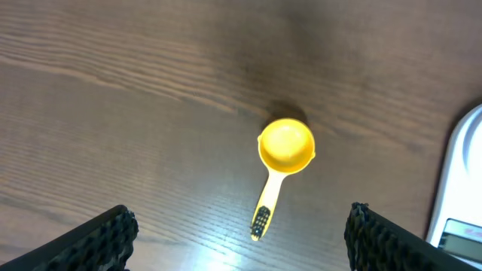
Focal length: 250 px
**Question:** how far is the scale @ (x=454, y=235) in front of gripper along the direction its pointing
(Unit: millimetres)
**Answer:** Roughly 128 mm

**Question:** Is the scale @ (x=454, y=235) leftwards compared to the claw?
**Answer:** No

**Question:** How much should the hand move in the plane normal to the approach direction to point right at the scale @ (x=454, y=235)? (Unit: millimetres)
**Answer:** Right by 242 mm, down by 152 mm

